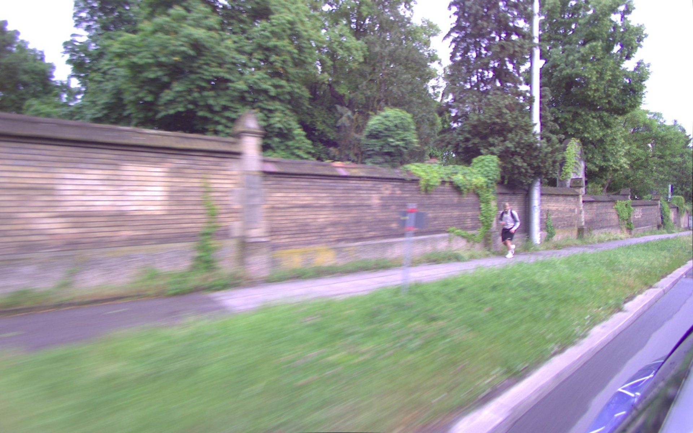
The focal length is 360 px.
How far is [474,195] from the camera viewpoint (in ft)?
39.1

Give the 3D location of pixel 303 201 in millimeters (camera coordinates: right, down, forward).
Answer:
(-847, -224, 7774)

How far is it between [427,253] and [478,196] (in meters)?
3.45

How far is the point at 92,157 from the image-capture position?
17.8 ft

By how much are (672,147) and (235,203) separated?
51.3m

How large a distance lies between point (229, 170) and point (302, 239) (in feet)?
6.85

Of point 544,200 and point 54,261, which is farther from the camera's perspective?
point 544,200

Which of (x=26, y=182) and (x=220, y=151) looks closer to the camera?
(x=26, y=182)

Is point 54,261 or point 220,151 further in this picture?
point 220,151

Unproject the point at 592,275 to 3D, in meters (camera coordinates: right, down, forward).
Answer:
(5.02, 1.22, 7.18)

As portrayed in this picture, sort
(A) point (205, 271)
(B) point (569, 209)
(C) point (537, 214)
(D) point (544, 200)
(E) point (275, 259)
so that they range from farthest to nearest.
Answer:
(B) point (569, 209) > (D) point (544, 200) > (C) point (537, 214) > (E) point (275, 259) > (A) point (205, 271)

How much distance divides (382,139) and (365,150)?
0.67 m

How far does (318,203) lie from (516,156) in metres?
7.97

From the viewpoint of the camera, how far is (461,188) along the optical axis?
11.4m

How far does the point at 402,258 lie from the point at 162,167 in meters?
5.93

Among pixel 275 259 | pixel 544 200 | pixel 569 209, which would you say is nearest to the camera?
pixel 275 259

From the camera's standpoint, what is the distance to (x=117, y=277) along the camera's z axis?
558cm

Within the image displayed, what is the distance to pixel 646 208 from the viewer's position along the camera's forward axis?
85.1 ft

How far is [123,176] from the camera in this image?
5679 millimetres

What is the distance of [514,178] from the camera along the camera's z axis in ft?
42.6

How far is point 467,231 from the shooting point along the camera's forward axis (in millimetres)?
11600

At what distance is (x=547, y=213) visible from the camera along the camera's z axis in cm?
1549

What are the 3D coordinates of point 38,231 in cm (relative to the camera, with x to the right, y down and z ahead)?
(-427, 25, 504)
